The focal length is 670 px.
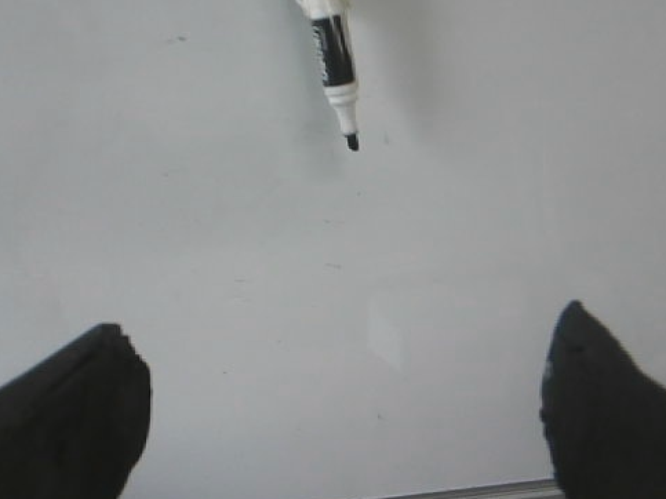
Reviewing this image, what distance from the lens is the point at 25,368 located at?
0.359 meters

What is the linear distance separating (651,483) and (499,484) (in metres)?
0.357

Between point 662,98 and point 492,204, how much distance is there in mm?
92

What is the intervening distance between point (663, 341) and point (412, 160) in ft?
0.583

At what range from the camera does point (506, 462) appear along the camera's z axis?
15.98 inches

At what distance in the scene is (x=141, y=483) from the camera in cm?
39.4

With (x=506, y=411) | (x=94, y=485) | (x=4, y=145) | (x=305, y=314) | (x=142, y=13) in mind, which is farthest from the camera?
(x=506, y=411)

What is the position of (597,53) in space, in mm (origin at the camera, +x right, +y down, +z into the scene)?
(121, -90, 305)

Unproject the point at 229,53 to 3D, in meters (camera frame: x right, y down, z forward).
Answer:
(-0.046, -0.087, 0.297)

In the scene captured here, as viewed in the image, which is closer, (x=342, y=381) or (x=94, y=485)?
(x=94, y=485)

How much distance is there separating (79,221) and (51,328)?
0.062 metres

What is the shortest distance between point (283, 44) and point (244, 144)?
0.161 ft

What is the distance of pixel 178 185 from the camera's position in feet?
1.054

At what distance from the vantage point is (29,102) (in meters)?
0.302

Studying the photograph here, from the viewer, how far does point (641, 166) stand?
0.329 m

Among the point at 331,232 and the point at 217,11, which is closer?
the point at 217,11

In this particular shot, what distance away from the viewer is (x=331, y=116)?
311mm

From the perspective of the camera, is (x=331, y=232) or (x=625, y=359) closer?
(x=625, y=359)

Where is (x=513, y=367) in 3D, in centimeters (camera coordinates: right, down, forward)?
(10.0, 6.5, 37.5)

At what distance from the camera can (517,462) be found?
0.406m

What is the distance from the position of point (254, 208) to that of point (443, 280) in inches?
4.10

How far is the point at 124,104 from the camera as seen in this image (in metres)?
0.305

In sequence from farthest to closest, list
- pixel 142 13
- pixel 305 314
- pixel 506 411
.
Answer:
pixel 506 411 → pixel 305 314 → pixel 142 13
